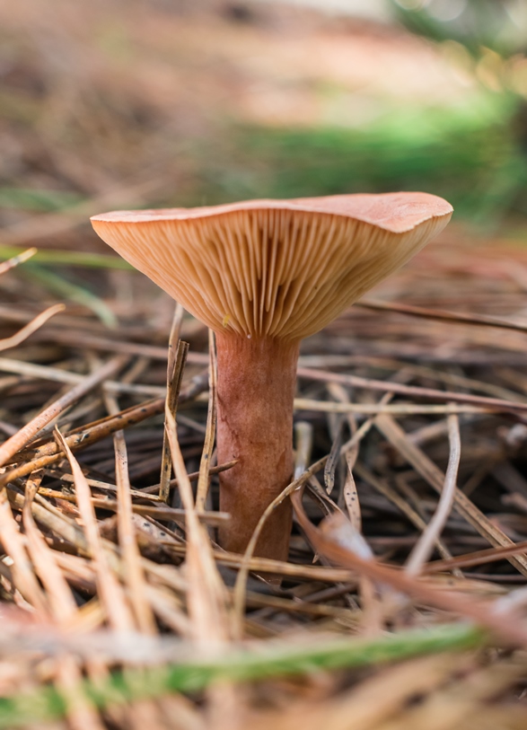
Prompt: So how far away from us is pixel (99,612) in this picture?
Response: About 10.6 centimeters.

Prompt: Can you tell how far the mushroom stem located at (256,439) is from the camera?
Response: About 14.3 centimeters.

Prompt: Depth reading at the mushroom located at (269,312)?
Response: About 13.3 centimeters.

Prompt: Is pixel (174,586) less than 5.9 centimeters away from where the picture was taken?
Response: No.

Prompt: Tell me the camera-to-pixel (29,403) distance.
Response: About 16.8 centimeters.

